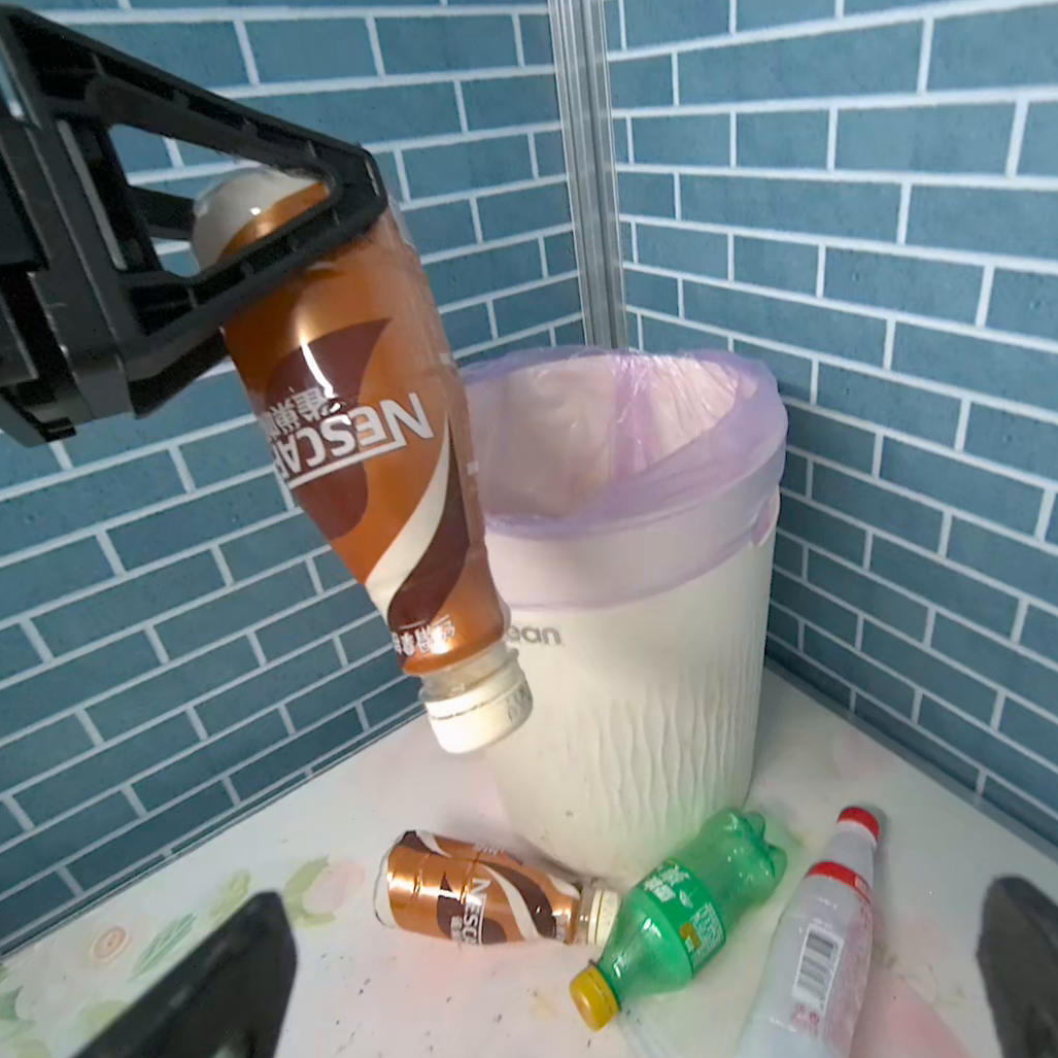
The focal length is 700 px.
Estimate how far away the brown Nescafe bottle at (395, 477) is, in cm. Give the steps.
Actual size ≈ 13.2 cm
Opposite edges: (308, 269), (504, 736)
Apparent size = √((504 − 308)² + (736 − 269)²) = 506 px
Depth = focal length × actual size ÷ apparent size = 700 × 13.2 ÷ 506 = 18.3 cm
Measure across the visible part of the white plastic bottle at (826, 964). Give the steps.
Actual size ≈ 5.9 cm
Opposite edges: (770, 951), (867, 974)
Apparent size = √((867 − 770)² + (974 − 951)²) = 100 px
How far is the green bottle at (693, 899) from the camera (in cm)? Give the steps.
Actual size ≈ 16.4 cm
Opposite edges: (584, 1018), (764, 823)
Apparent size = √((764 − 584)² + (1018 − 823)²) = 265 px
Depth = focal length × actual size ÷ apparent size = 700 × 16.4 ÷ 265 = 43.3 cm
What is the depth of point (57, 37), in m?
0.135
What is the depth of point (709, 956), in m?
0.445
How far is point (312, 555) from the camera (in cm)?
61.8
